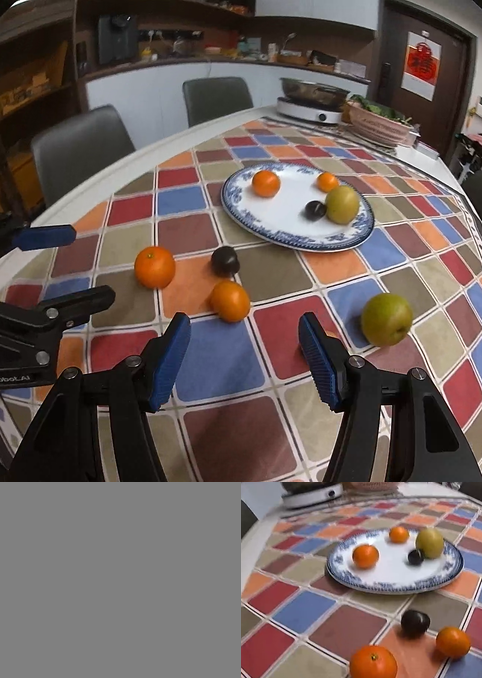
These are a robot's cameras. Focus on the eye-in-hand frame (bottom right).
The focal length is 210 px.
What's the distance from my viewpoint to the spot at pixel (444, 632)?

about 18 centimetres

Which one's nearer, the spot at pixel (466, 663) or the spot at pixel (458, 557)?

the spot at pixel (466, 663)

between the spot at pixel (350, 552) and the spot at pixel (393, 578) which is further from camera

the spot at pixel (350, 552)

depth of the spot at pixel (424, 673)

about 17 centimetres

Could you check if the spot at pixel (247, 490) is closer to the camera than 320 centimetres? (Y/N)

Y

